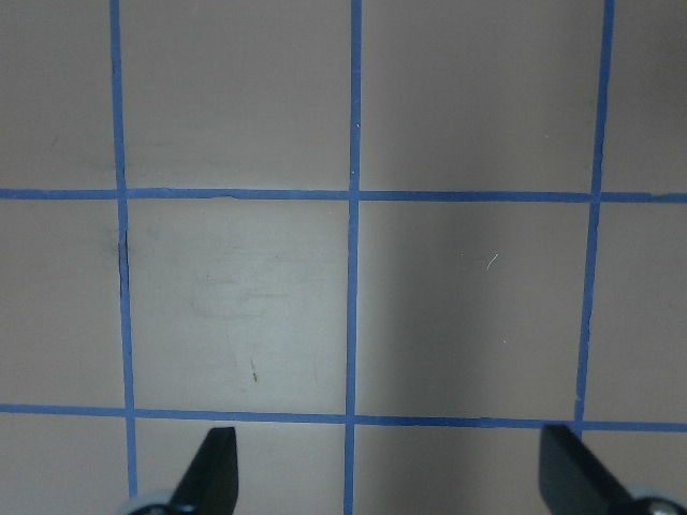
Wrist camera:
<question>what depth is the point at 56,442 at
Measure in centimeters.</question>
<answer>Approximately 55.0 centimeters</answer>
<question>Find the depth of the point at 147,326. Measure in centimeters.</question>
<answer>Approximately 53.1 centimeters</answer>
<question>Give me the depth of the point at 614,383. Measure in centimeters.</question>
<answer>Approximately 51.7 centimeters</answer>
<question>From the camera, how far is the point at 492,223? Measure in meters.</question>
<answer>Approximately 0.503 meters</answer>
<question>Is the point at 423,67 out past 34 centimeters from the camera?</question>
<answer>Yes</answer>
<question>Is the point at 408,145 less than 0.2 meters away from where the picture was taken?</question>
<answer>No</answer>
